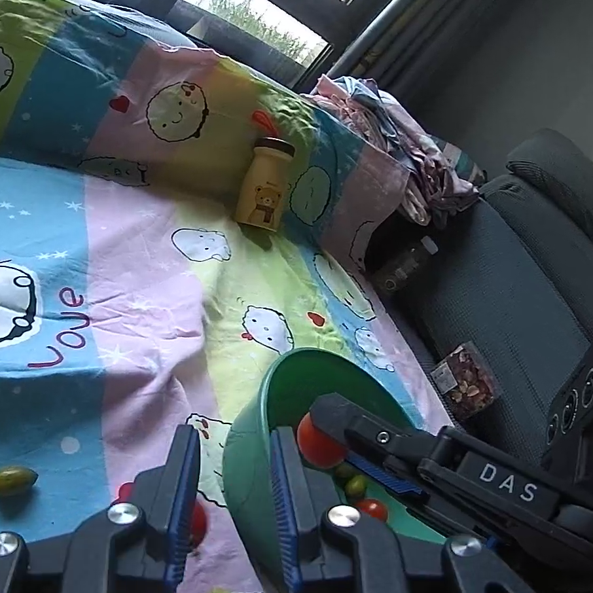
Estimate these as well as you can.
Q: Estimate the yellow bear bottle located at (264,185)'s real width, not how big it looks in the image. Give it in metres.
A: 0.066 m.
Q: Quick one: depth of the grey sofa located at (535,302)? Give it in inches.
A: 27.0 in.
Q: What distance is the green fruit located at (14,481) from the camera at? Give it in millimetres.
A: 191 mm.
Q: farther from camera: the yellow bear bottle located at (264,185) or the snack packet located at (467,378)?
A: The snack packet.
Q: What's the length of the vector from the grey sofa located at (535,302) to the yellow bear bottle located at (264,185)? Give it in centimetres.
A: 62.3 cm.
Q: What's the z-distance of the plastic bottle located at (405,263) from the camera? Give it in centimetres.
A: 75.8 cm.
